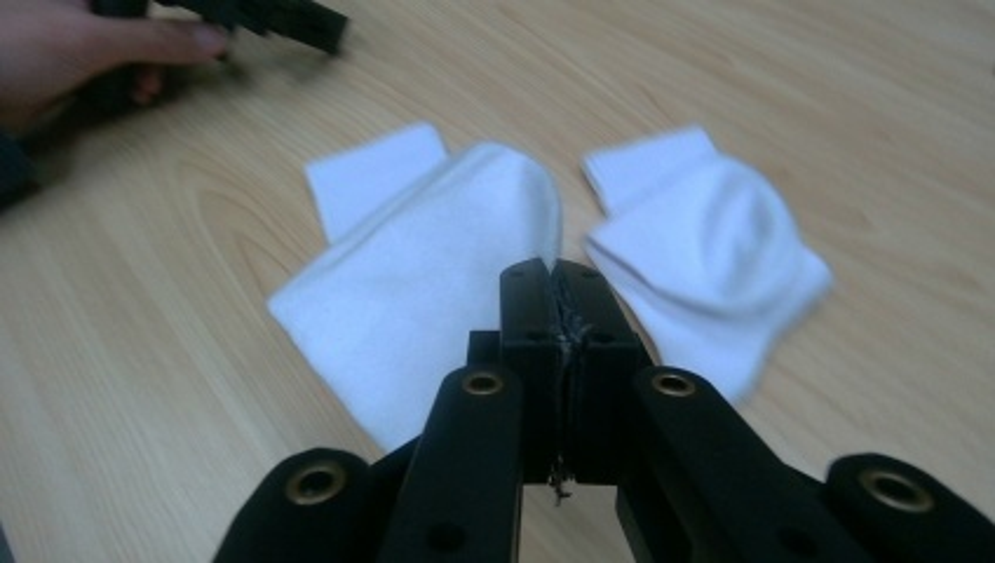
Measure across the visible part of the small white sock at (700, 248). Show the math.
Real size ≈ 12.1 cm
Edges: (629, 146), (769, 346)
Size in pixels = √((769 - 629)² + (346 - 146)²) = 244 px
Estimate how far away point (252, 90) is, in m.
0.30
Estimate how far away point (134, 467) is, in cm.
19.2
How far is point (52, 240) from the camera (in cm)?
24.8
